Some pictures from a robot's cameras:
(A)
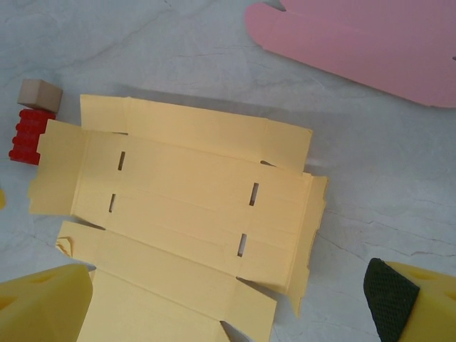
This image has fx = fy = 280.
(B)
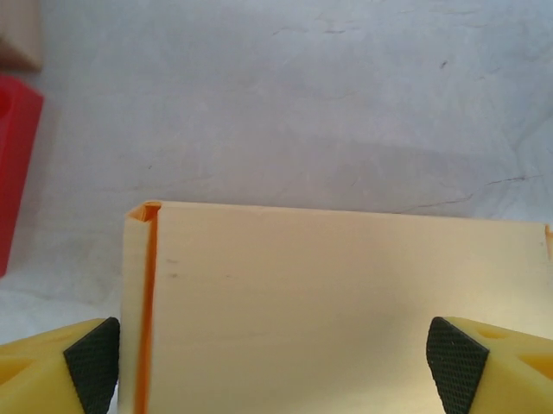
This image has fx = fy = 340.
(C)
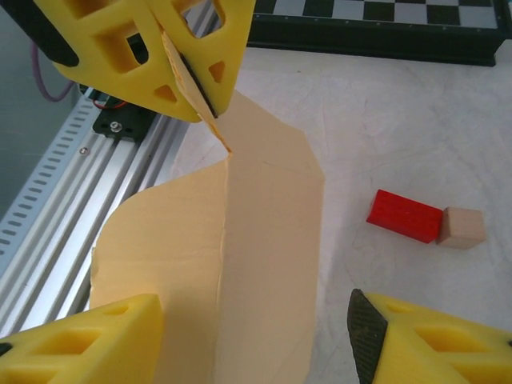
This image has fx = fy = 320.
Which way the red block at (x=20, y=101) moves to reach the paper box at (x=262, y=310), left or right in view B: right.
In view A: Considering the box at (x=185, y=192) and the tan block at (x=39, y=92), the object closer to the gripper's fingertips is the box.
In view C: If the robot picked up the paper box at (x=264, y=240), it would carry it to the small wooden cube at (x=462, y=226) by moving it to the right in the frame.
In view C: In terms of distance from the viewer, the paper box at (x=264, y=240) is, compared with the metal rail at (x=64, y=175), closer.
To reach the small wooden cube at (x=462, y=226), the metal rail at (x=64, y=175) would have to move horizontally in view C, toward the right.
